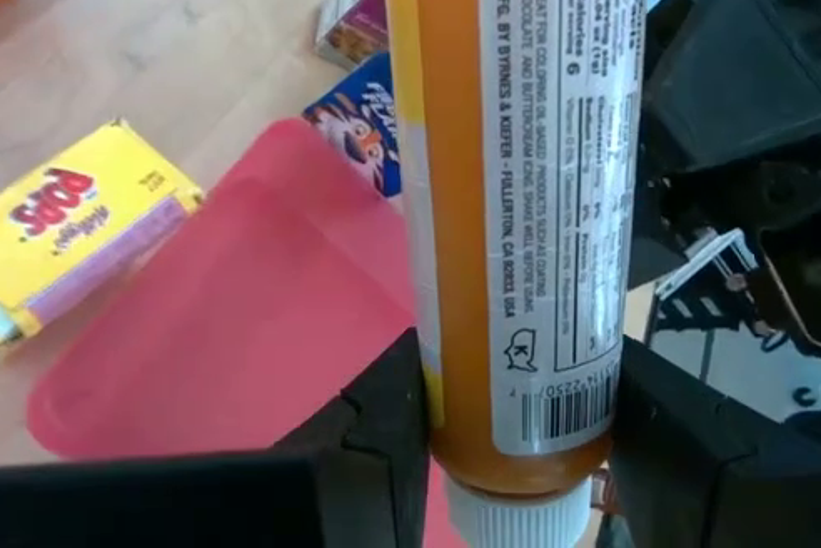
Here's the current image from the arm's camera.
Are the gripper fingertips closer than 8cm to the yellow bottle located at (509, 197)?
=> yes
